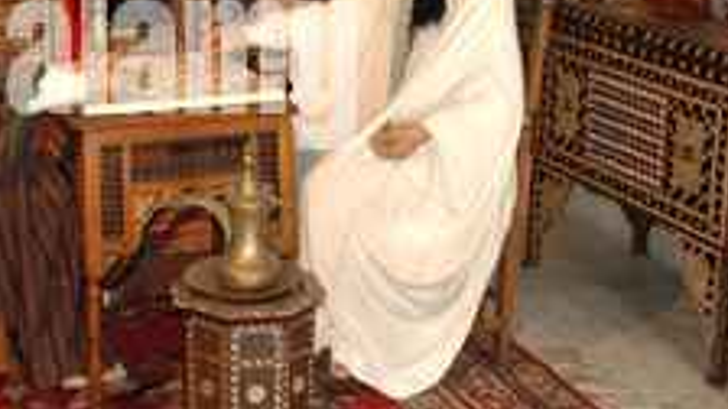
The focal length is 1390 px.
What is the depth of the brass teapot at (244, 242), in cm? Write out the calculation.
Endpoints: (246, 168), (271, 297)
Actual size: about 28.7 cm
Apparent size = sqrt((271 - 246)^2 + (297 - 168)^2) = 131 px
Depth = focal length * actual size / apparent size = 1390 * 28.7 / 131 = 304.5 cm
